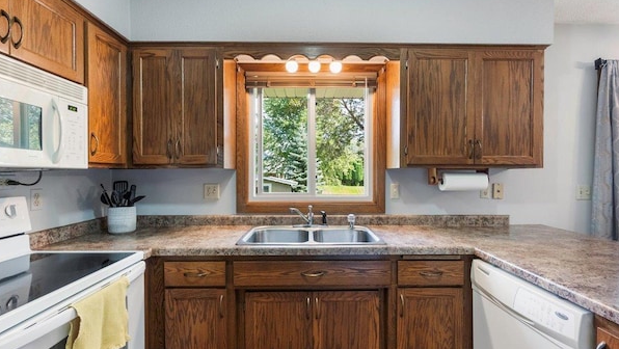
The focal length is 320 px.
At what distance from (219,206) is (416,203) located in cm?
142

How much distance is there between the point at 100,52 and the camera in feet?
5.66

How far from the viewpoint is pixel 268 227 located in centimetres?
217

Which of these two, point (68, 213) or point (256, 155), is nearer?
point (68, 213)

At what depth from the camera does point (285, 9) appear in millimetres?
1995

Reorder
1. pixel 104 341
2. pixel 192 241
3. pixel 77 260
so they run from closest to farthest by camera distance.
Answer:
pixel 104 341 → pixel 77 260 → pixel 192 241

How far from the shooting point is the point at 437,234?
6.36 ft

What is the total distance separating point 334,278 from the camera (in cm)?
165

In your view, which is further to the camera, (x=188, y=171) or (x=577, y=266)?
(x=188, y=171)

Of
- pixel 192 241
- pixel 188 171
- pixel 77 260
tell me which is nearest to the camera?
pixel 77 260

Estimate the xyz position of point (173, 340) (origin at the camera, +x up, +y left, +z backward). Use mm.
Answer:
(-840, 686, -1630)

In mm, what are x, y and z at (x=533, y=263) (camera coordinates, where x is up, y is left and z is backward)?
(-375, -945, -1320)

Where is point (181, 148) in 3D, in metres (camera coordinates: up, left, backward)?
(0.16, 0.78, -1.96)

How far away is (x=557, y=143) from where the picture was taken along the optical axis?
7.45ft

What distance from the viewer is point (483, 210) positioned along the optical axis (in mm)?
2264

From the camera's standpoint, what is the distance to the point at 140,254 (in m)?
1.52

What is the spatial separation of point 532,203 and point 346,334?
168 cm

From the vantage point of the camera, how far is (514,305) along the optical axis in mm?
1260

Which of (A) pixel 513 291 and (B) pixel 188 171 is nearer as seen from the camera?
(A) pixel 513 291

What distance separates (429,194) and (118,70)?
2.15m

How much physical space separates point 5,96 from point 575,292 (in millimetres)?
2036

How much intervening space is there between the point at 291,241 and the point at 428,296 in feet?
3.07

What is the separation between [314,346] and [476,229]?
132 cm
